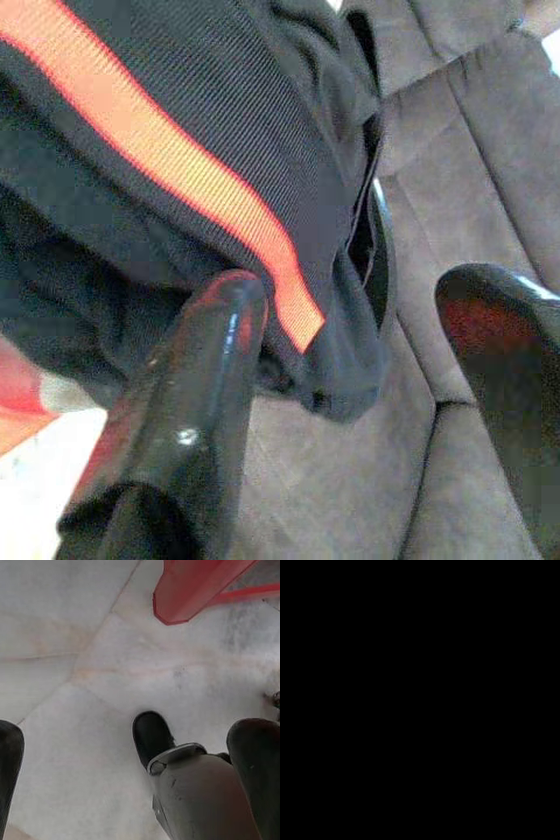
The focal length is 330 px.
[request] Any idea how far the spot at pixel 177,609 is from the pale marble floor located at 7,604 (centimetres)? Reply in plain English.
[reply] Around 32.2 centimeters, point to point.
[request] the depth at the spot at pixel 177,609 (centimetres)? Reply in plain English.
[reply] About 54.0 centimeters from the camera.
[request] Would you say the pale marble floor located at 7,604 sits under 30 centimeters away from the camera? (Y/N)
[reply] N.
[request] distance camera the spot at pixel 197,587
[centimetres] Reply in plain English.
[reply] 43.7 centimeters, roughly.
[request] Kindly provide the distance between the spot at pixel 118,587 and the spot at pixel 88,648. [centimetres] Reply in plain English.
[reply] approx 12.7 centimeters
